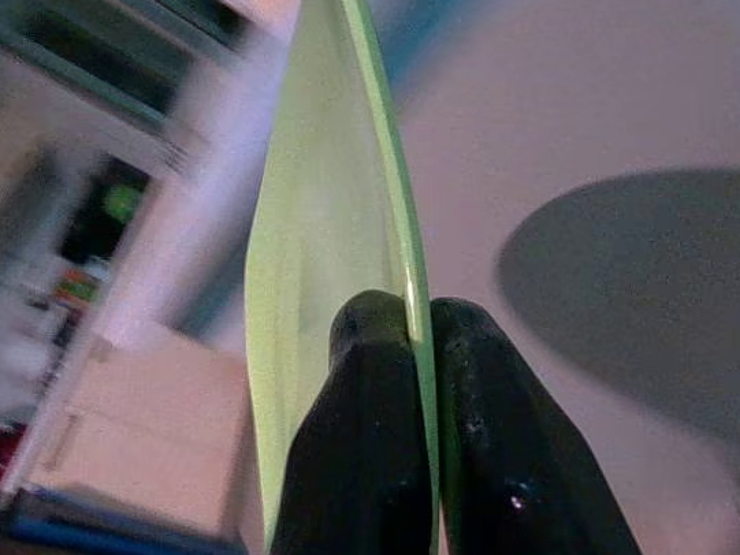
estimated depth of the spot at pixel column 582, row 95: 0.295 metres
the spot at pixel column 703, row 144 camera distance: 0.314 metres
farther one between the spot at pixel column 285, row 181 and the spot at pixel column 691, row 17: the spot at pixel column 691, row 17
